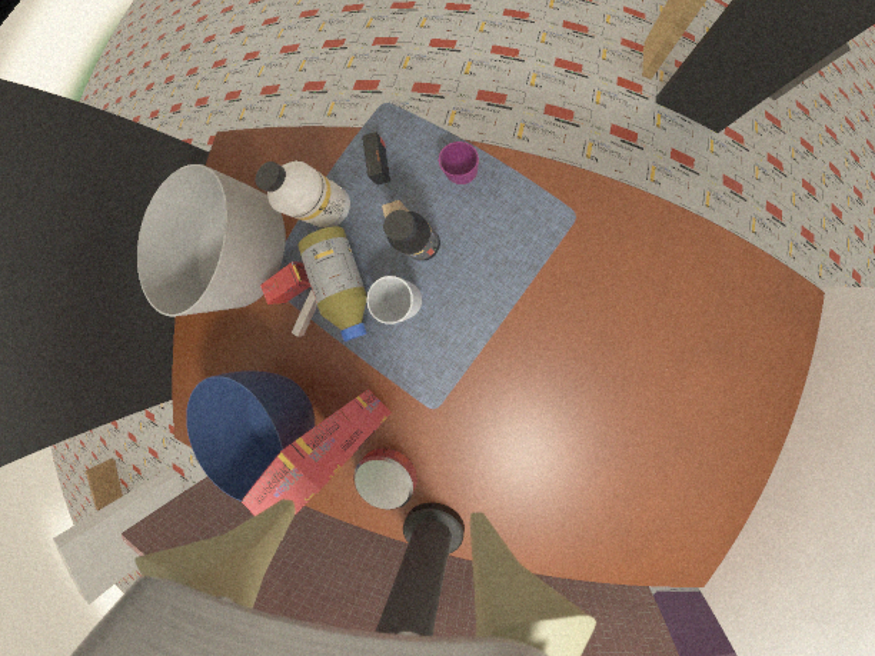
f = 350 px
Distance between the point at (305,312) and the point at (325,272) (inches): 3.4
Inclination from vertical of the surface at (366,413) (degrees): 0
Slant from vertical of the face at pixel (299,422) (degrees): 9
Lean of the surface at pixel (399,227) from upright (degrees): 90
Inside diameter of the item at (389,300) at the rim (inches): 1.9
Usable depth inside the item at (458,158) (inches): 1.2
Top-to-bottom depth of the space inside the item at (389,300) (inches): 2.2
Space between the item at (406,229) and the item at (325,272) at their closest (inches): 2.3
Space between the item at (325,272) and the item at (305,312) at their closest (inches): 0.3
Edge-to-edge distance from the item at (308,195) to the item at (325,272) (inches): 0.7
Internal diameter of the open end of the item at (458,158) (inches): 1.7
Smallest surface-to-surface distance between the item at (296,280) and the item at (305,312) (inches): 0.4
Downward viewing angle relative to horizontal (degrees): 80
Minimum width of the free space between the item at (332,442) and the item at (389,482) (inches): 0.6
